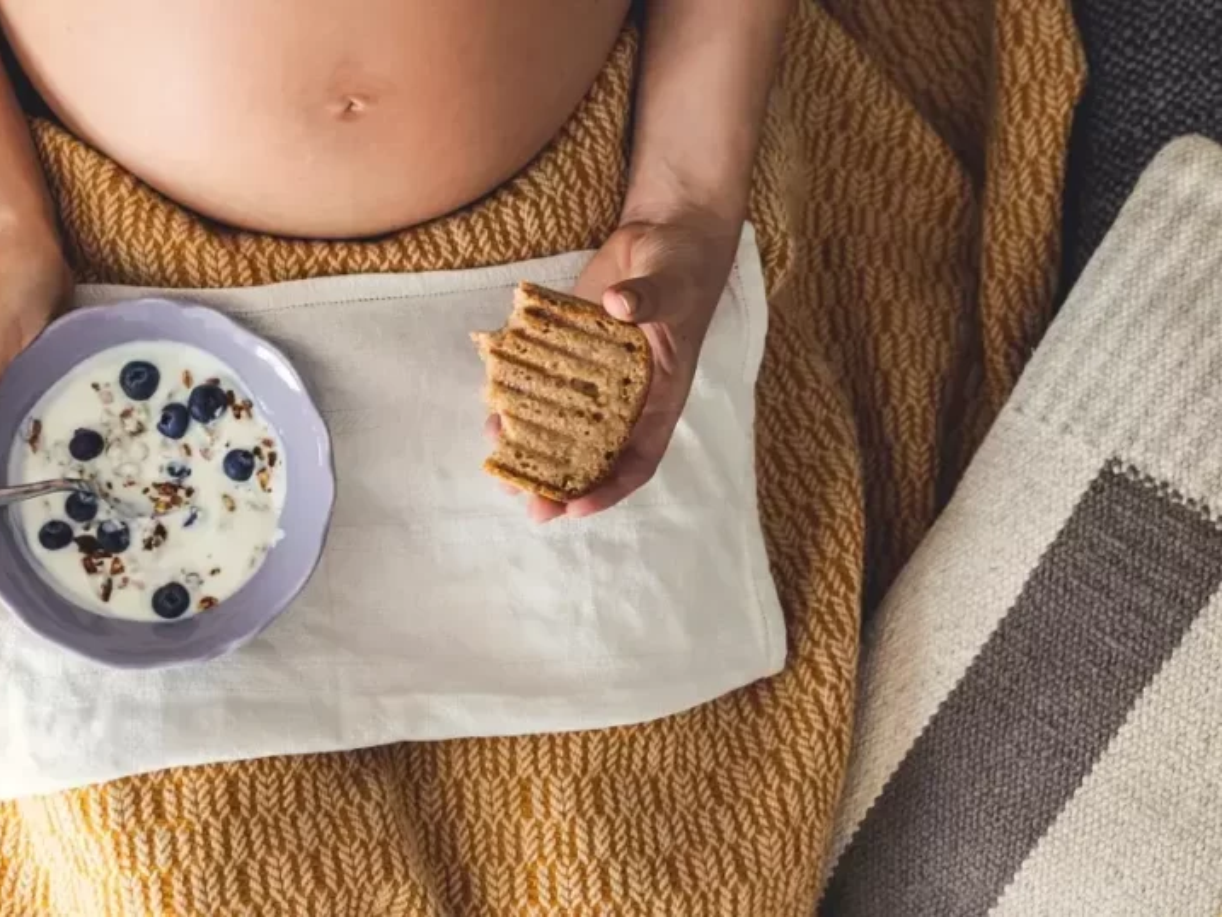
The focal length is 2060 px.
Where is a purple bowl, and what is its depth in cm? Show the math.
Location: (268, 401)
Endpoints: (97, 658), (212, 309)
Span in the image = sqrt((212 - 97)^2 + (658 - 309)^2) = 367 px
True span: about 16.4 cm
Depth = focal length * true span / span in the image = 2060 * 16.4 / 367 = 92.1 cm
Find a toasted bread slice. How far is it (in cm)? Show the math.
Location: (563, 392)
Endpoints: (554, 498), (570, 295)
Span in the image = sqrt((570 - 554)^2 + (498 - 295)^2) = 204 px
True span: about 8.7 cm
Depth = focal length * true span / span in the image = 2060 * 8.7 / 204 = 87.9 cm
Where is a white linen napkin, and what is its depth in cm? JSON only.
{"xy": [387, 566], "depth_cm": 95.7}
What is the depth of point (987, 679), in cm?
99.2
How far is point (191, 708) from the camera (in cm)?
92.3
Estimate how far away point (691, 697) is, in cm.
98.2
